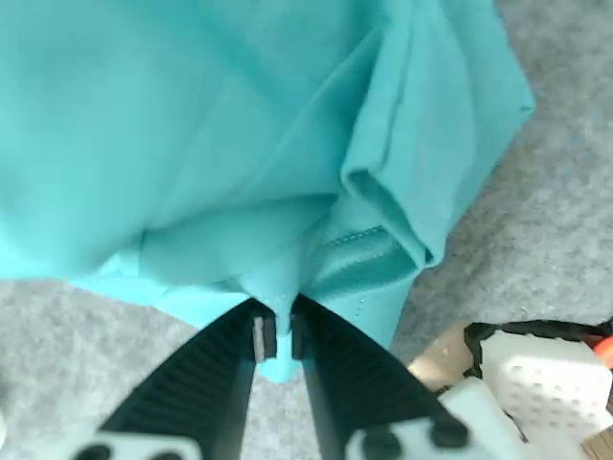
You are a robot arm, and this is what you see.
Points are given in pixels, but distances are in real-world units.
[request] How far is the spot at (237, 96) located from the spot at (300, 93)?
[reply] 1.7 cm
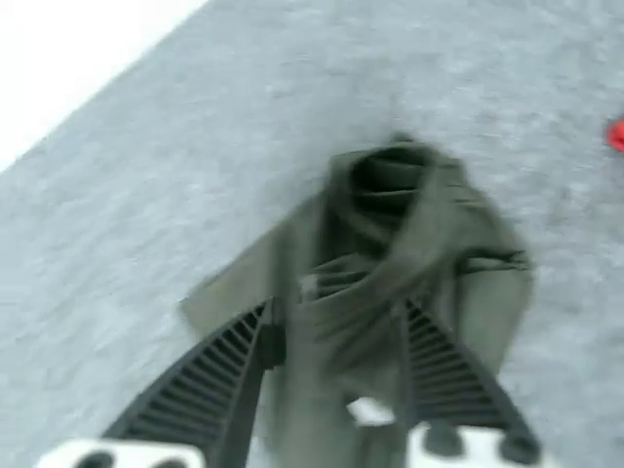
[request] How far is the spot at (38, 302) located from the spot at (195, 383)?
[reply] 23.0 cm
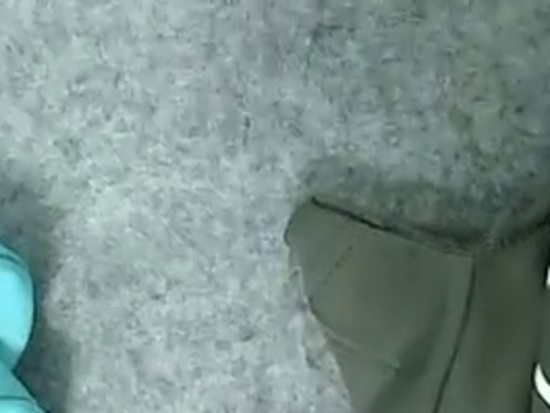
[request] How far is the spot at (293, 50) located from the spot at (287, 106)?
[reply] 1.5 cm
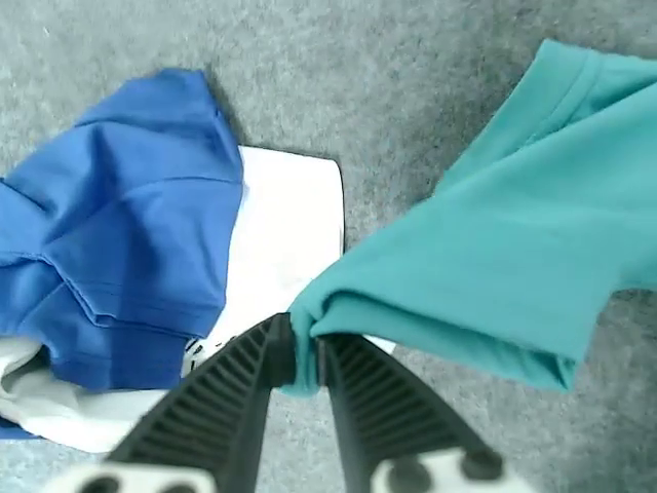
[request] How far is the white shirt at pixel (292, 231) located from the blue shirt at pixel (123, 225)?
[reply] 9.7 cm
